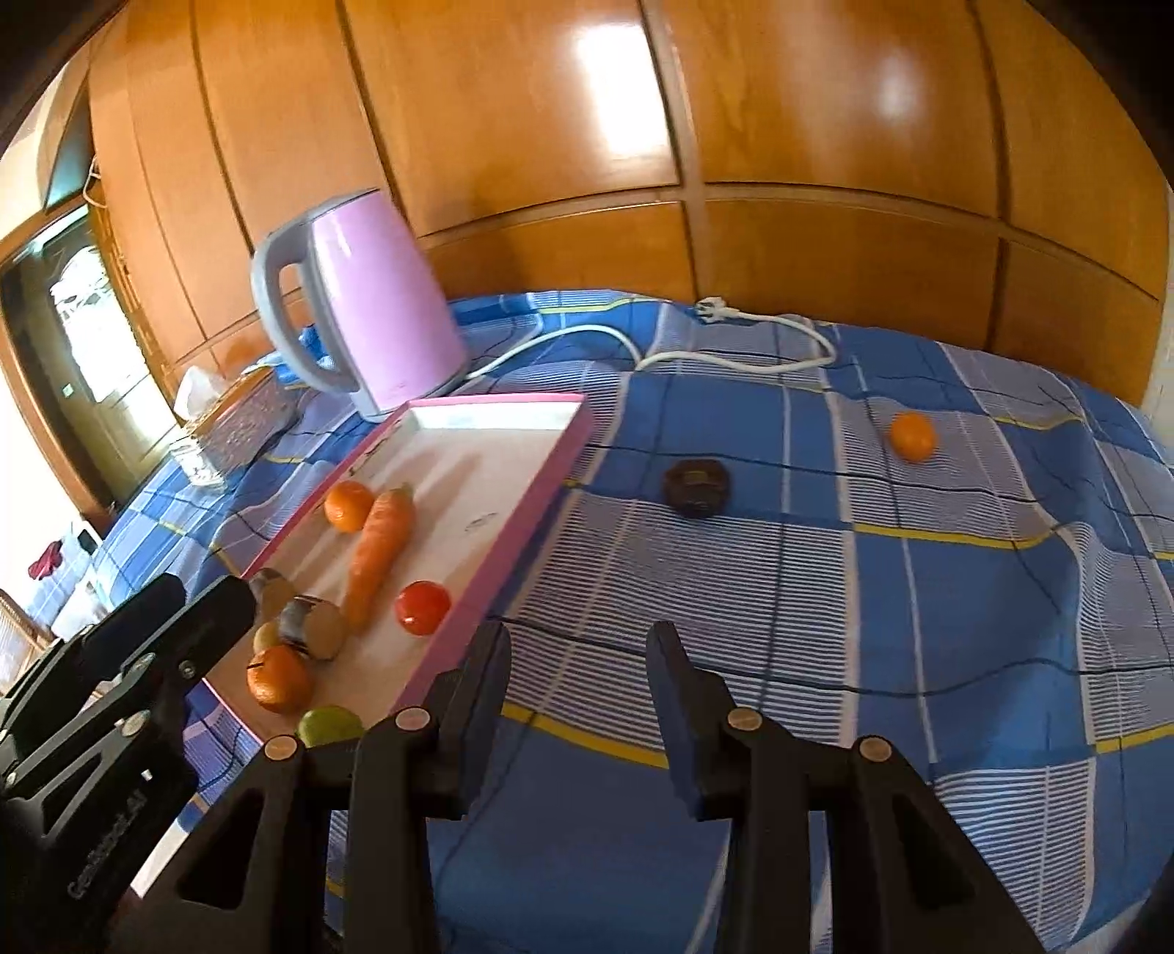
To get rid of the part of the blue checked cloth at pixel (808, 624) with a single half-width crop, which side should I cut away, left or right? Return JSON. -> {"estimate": "right"}
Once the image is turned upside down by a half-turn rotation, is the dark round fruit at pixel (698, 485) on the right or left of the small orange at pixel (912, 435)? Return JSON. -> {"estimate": "right"}
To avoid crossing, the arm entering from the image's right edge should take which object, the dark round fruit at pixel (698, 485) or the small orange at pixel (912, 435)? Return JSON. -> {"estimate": "the small orange"}
